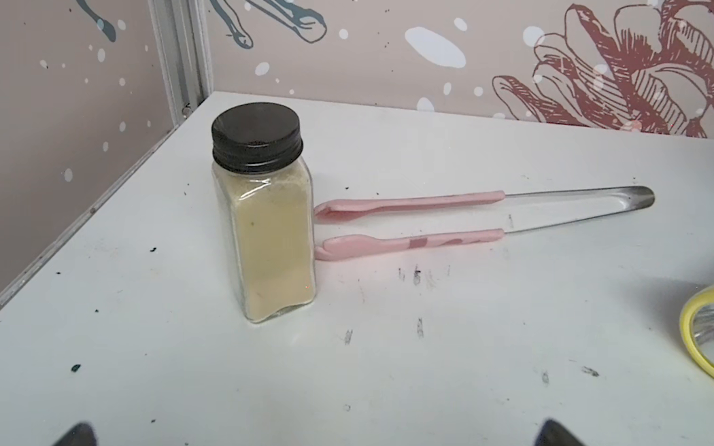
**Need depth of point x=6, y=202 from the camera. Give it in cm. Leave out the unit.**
30.9

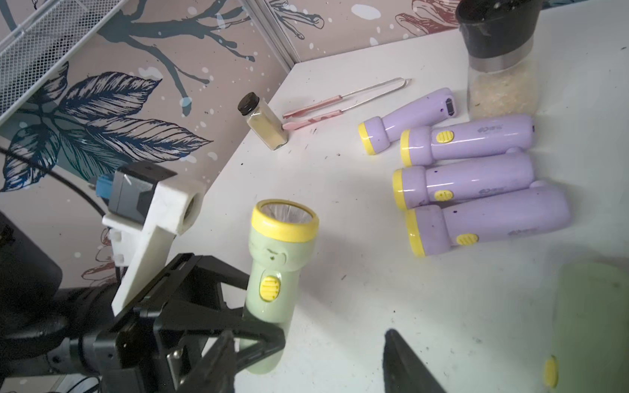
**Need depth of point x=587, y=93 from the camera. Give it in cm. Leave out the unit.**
26.3

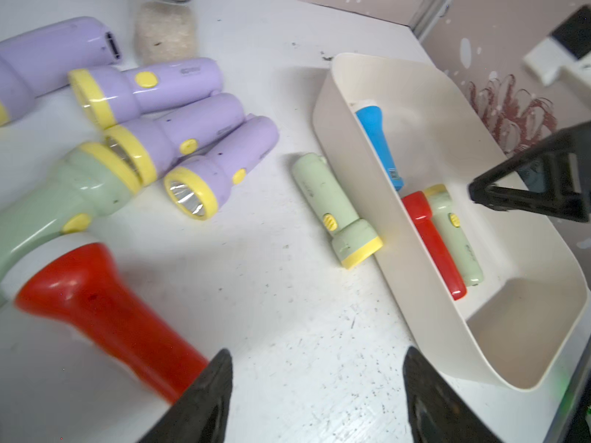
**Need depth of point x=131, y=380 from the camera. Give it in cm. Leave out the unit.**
17.5

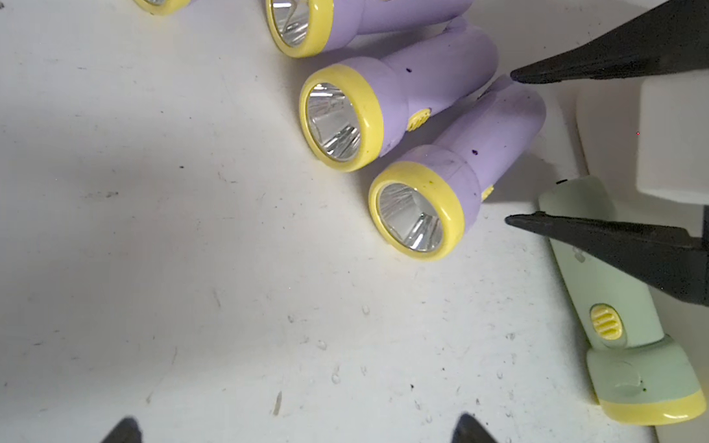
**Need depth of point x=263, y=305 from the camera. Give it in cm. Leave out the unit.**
18.8

